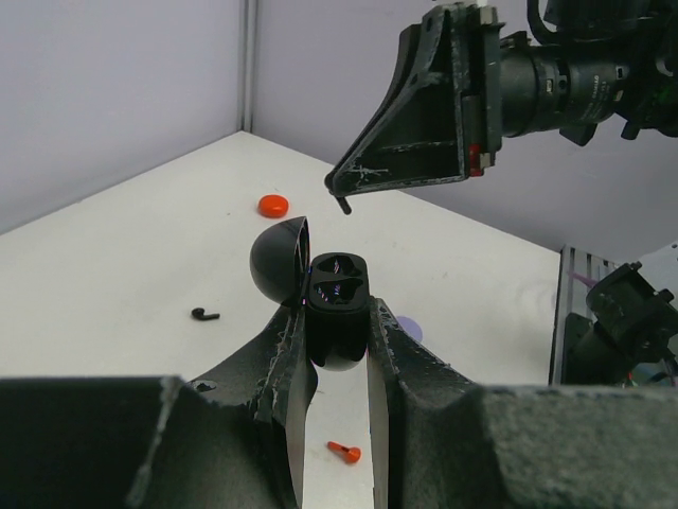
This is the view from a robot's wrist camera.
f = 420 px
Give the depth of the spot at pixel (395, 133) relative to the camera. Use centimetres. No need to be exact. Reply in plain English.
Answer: Seen from the camera, the spot at pixel (395, 133) lies at a depth of 25 centimetres.
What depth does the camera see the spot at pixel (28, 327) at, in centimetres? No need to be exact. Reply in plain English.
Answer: The distance from the camera to the spot at pixel (28, 327) is 44 centimetres.
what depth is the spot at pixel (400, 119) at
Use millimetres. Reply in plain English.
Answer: The spot at pixel (400, 119) lies at roughly 252 millimetres from the camera.
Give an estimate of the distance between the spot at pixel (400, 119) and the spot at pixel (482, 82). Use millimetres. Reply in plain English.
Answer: The distance of the spot at pixel (400, 119) from the spot at pixel (482, 82) is about 51 millimetres.
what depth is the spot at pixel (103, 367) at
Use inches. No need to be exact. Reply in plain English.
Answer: Seen from the camera, the spot at pixel (103, 367) lies at a depth of 16 inches.
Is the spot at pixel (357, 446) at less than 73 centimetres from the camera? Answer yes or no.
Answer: Yes
